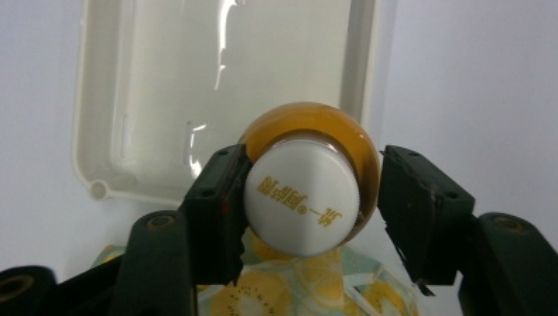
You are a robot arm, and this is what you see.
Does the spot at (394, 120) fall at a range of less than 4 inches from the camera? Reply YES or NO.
NO.
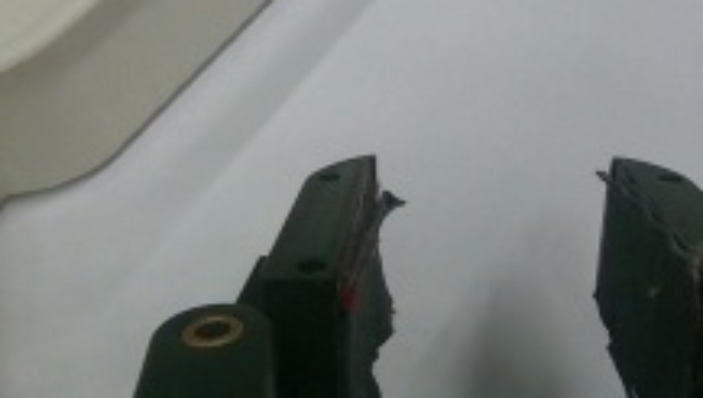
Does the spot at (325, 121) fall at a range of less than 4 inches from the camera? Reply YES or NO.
NO.
